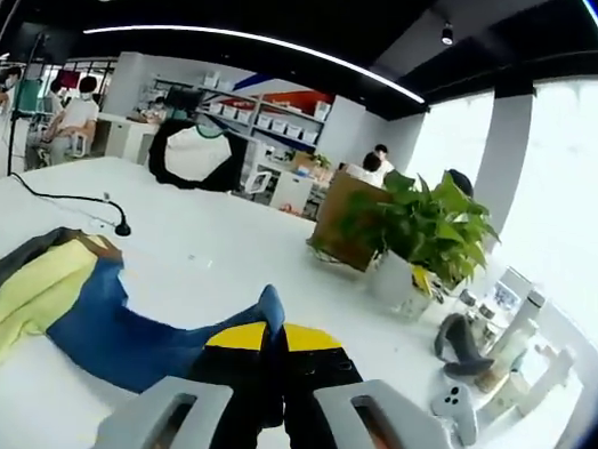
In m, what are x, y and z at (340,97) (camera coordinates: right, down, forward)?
(0.951, -2.700, 4.625)

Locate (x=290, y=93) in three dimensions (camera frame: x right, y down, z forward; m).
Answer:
(-0.132, -2.816, 4.638)

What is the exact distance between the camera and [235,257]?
0.532 meters

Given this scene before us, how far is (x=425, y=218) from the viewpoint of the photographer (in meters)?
0.469

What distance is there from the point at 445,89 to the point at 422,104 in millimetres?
690

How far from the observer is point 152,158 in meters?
0.928

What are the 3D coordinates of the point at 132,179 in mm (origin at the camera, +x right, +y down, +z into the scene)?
(-612, -162, 728)

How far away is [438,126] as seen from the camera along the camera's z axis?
3.063 metres

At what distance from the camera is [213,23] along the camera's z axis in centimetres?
296.9

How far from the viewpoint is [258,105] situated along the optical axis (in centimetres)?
456.0

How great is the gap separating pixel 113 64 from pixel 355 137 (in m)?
6.748

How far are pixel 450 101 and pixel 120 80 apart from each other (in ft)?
23.787

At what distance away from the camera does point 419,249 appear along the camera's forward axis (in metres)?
0.492

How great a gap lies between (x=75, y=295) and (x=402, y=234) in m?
0.623

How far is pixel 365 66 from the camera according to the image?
3.245 m

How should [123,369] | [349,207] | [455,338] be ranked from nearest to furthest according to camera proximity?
[123,369] < [455,338] < [349,207]

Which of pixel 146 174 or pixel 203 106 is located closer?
pixel 146 174

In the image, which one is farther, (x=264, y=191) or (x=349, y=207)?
(x=264, y=191)

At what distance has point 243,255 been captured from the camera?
0.559 metres

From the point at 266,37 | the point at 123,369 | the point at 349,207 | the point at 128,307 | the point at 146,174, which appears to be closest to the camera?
the point at 123,369

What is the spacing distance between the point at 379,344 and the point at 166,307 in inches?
15.10

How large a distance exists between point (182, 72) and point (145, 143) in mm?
2687

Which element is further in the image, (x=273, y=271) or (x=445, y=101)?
(x=445, y=101)
